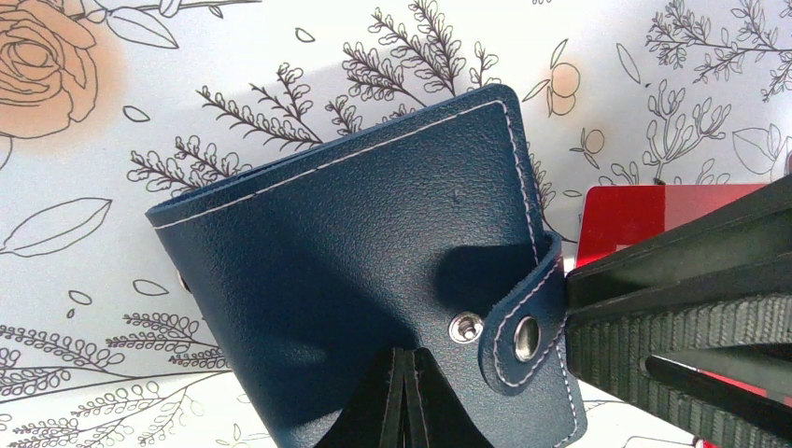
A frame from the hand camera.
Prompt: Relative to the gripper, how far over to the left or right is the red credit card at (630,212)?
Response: 70 mm right, more or less.

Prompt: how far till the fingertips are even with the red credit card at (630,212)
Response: Around 44 mm forward.

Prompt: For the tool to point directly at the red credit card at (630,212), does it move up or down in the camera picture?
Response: The answer is up.

